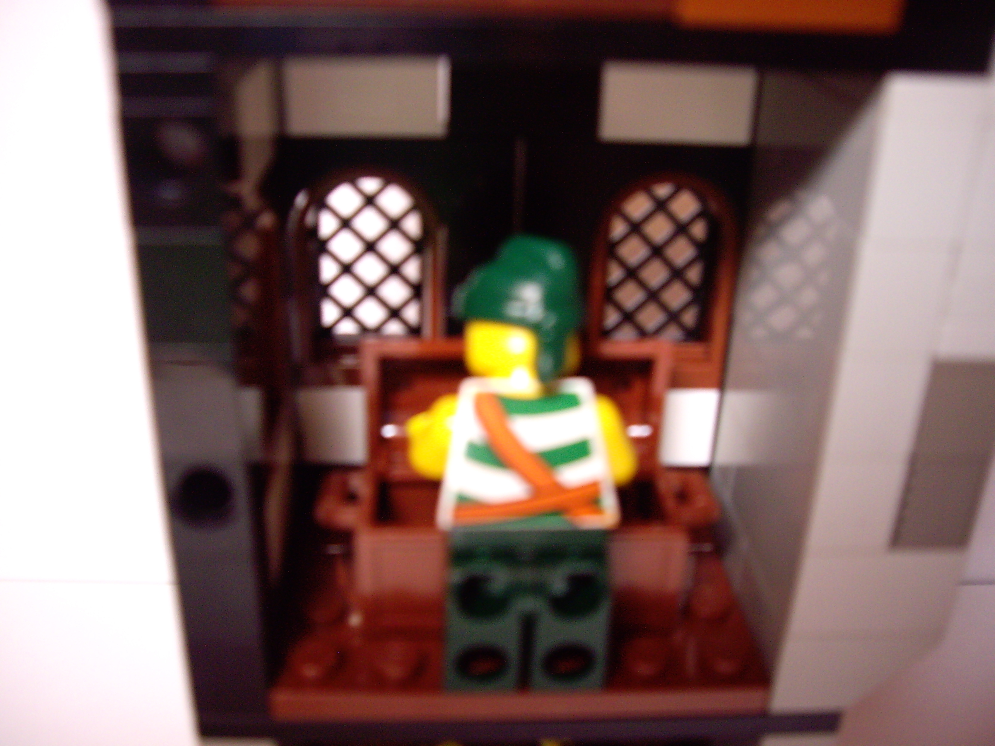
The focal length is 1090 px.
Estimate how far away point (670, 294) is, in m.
0.120
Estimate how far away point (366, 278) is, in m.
0.118
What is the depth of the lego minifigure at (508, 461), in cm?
10.1
